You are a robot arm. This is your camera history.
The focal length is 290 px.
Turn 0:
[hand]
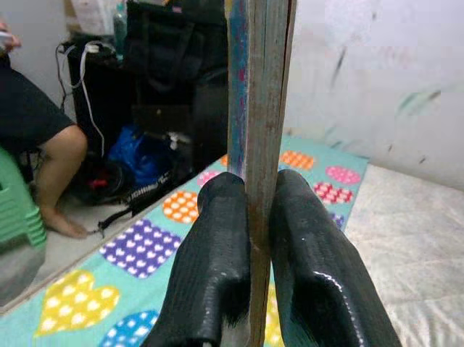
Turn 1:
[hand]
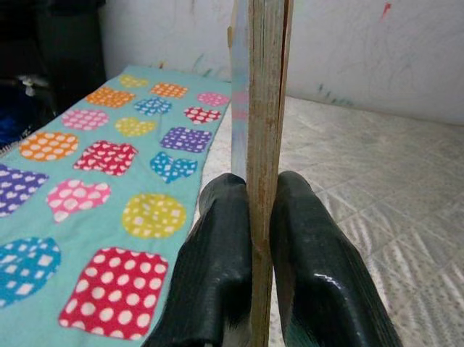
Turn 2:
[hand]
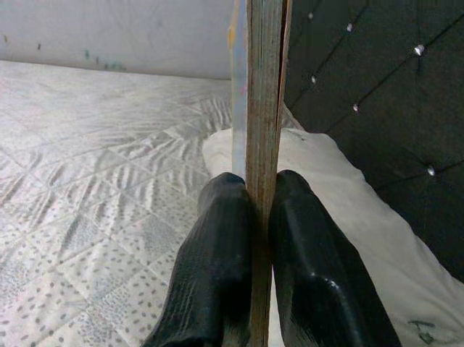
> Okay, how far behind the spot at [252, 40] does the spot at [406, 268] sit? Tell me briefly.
Depth difference is 0.31 metres.
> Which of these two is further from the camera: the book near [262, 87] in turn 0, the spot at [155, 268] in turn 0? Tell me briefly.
The farther one is the spot at [155, 268] in turn 0.
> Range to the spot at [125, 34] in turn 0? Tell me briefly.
About 1.25 metres.
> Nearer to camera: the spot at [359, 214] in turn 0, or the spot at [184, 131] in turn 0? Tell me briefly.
The closer one is the spot at [359, 214] in turn 0.
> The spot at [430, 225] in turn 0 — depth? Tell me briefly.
0.87 metres from the camera.
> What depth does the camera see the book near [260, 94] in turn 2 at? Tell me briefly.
Approximately 0.08 metres.
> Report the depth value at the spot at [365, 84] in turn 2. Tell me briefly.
Around 0.76 metres.
